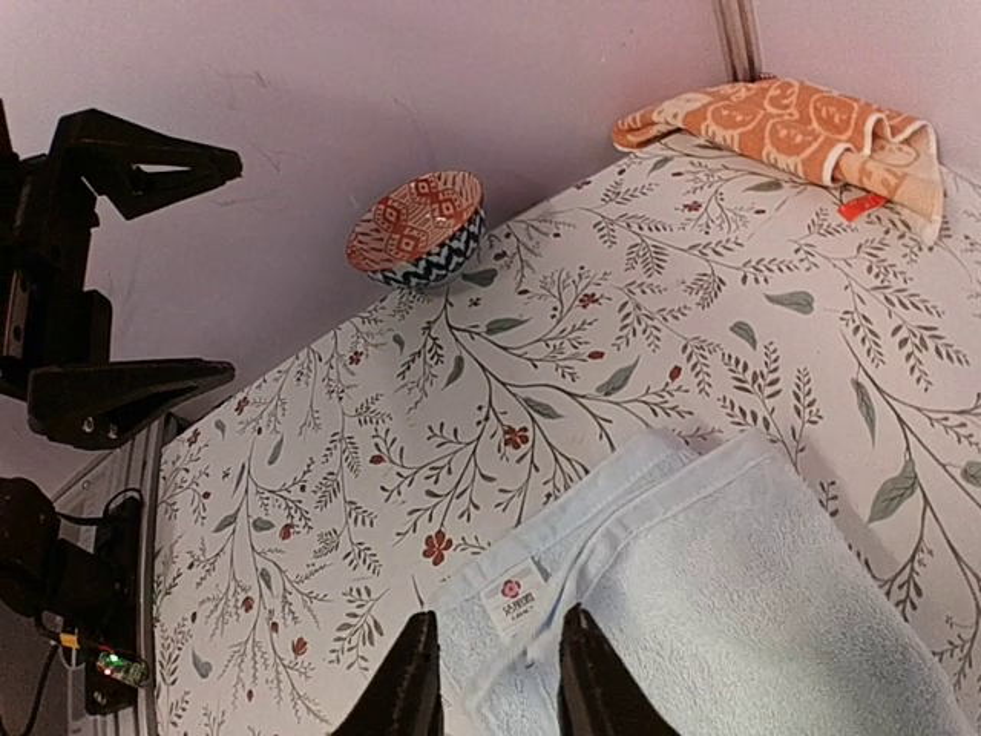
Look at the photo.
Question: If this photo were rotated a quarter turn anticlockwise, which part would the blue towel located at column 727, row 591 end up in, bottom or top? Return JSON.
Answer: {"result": "top"}

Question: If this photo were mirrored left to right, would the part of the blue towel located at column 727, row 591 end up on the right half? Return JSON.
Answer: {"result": "no"}

